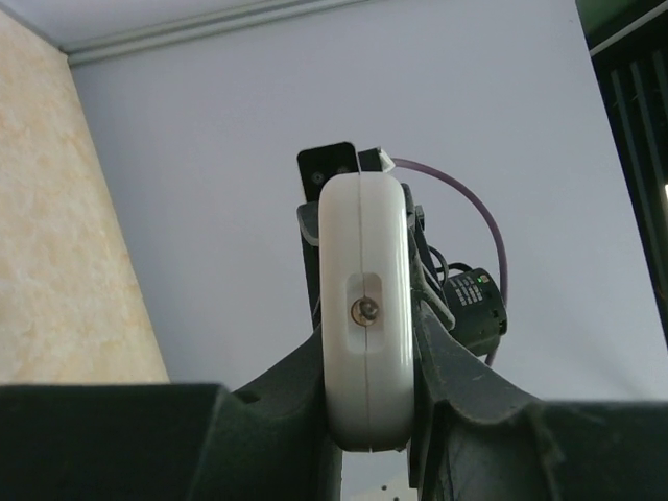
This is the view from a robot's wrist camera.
Prompt: I'd like the distance from the camera to the surface at (391,254). No need to be exact.
Response: Around 3 inches

Prompt: What depth would a depth sensor at the camera report for the surface at (209,334)? No need to be exact.
Response: Around 33 inches

Prompt: Find the distance between the surface at (391,254) and the surface at (627,153). No need to be exact.
Response: Around 110 inches

Prompt: Ranking the surface at (195,236) and the surface at (646,217) by distance from the camera, which comes out farther?
Response: The surface at (646,217)

Prompt: Where along the depth axis is the surface at (509,286), counting from the camera? No need to be exact.
Response: Around 34 inches

